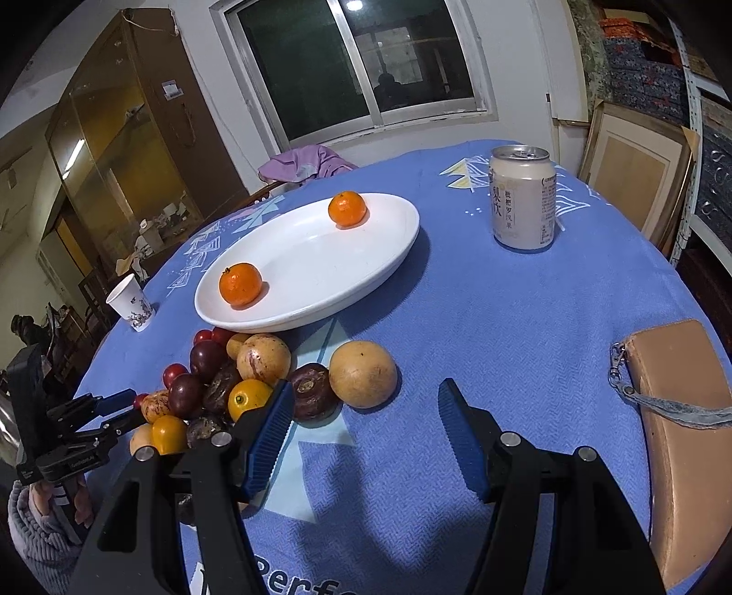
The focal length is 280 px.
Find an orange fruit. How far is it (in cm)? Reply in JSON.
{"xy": [347, 209], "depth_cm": 32.9}
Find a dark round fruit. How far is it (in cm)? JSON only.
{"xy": [316, 399], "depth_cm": 16.7}
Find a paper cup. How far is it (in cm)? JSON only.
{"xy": [126, 298], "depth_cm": 33.3}
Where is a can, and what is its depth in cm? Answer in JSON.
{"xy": [522, 174], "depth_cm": 18.3}
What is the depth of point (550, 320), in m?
0.17
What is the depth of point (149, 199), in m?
1.26
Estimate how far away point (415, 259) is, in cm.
27.1
